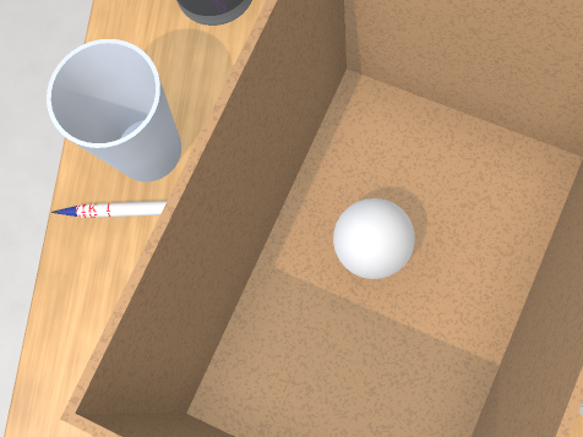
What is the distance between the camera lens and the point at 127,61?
512mm

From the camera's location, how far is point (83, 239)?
1.885 ft

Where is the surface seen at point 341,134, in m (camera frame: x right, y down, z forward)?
(0.038, -0.065, 0.575)

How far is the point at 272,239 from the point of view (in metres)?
0.558

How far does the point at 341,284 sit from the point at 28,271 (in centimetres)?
83.0

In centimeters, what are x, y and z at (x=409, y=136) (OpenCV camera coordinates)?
(9.0, -6.2, 56.9)

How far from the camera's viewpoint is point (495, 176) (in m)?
0.555

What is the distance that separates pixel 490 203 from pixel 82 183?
31.4 centimetres

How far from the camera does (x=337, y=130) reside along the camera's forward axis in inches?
22.67

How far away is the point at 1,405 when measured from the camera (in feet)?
3.845

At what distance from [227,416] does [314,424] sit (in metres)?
0.063

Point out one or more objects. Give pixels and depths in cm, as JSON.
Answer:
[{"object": "cup", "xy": [113, 107], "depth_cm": 56.0}, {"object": "ball", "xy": [374, 239], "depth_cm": 49.4}]

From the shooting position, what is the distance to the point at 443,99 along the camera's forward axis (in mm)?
564

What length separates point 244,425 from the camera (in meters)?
0.525
